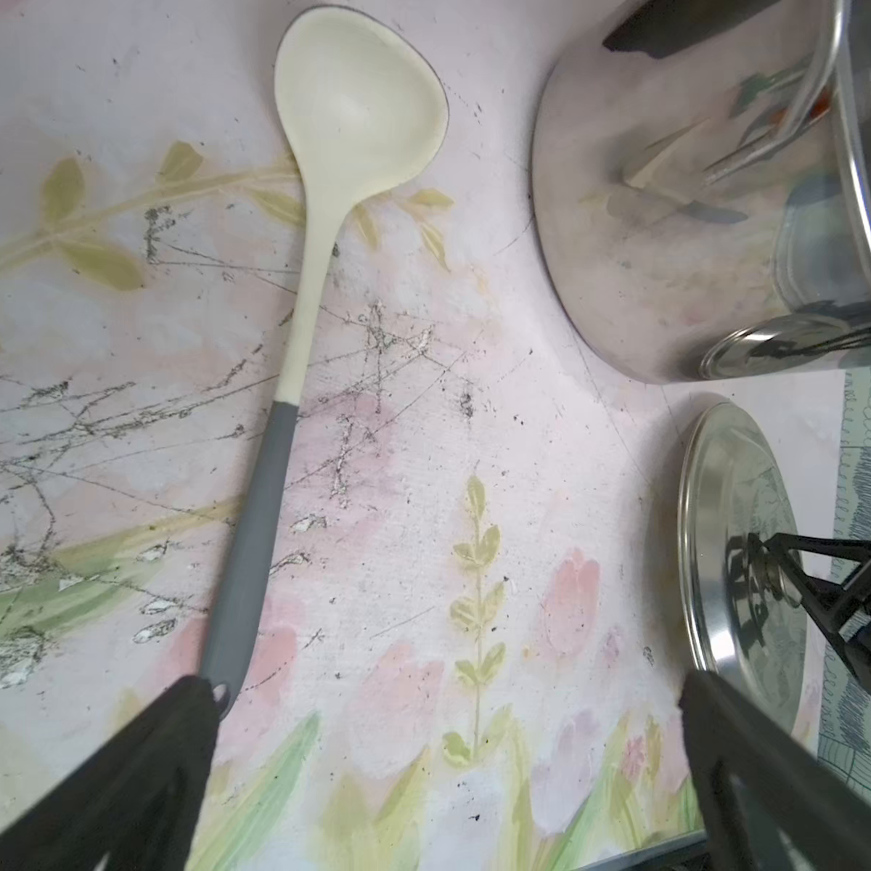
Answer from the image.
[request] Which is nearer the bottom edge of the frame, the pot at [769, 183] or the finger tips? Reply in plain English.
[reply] The finger tips are closer to the bottom edge than the pot at [769, 183].
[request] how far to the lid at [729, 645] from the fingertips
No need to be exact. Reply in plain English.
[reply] Distance from the claw tips to the lid at [729, 645] is estimated at 0.35 meters.
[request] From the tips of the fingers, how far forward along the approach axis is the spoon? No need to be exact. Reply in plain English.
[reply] The axial distance from the jaws to the spoon is 0.21 meters.
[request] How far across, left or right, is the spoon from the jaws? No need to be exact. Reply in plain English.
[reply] The sideways correction needed to align the end effector with the spoon is 0.04 meters left.
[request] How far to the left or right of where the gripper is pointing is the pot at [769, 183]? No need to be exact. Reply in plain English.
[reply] Relative to the jaws, the side-to-side position of the pot at [769, 183] is 0.14 meters right.
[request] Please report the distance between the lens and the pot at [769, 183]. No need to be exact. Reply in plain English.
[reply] Looking through the camera, the pot at [769, 183] is about 0.21 meters away.
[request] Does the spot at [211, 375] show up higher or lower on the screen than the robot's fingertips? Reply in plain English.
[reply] In the shot, the spot at [211, 375] appears higher than the robot's fingertips.
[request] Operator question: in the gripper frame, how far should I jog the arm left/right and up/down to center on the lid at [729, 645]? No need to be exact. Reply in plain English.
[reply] The sideways and vertical offset from the gripper's axis to the lid at [729, 645] is 0.21 meters right and 0.21 meters down.
